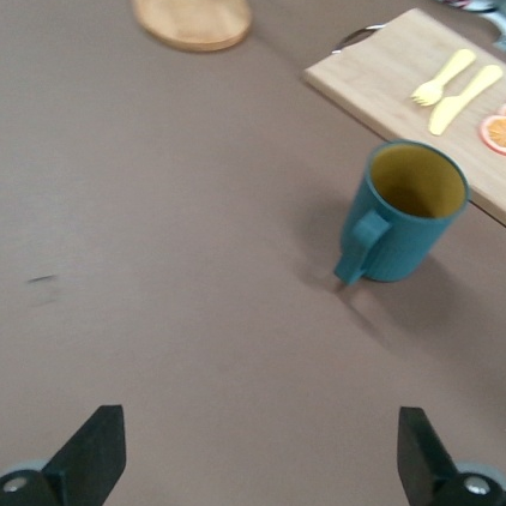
The teal cup is roughly 71 mm across.
A ruler laid along the teal cup would read about 118 mm.
